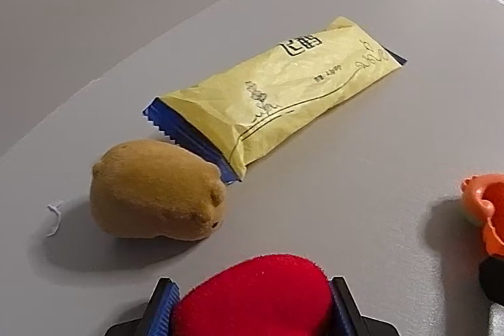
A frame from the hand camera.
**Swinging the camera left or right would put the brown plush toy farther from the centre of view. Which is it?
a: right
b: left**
a

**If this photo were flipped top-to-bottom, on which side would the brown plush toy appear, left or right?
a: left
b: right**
a

